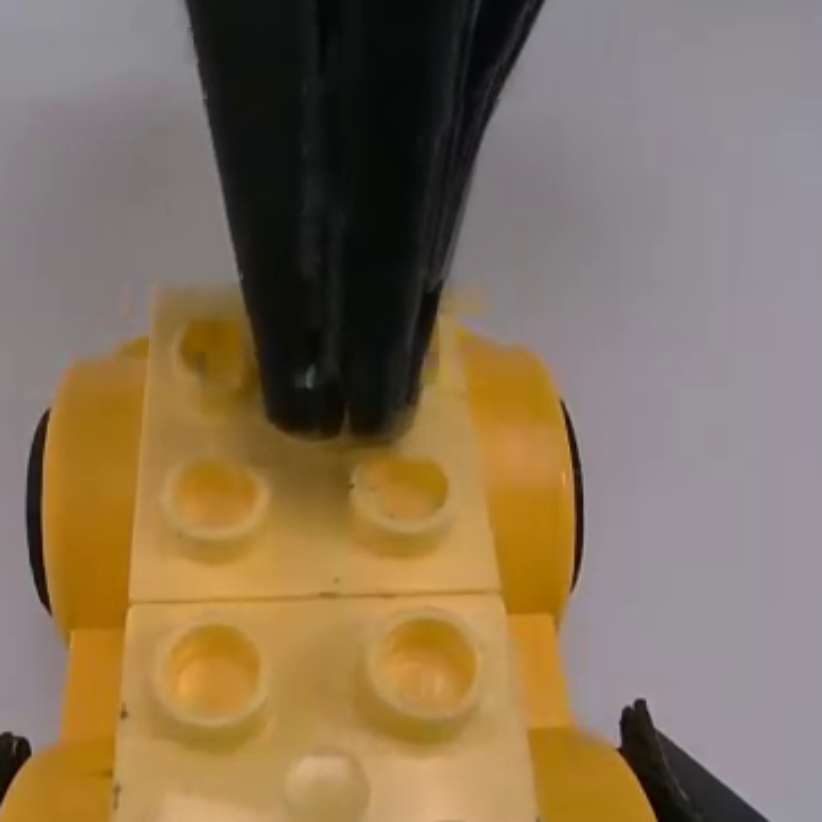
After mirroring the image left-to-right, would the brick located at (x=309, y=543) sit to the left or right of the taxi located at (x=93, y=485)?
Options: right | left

left

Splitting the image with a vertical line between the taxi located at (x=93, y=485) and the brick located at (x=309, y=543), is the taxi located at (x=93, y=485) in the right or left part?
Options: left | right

left

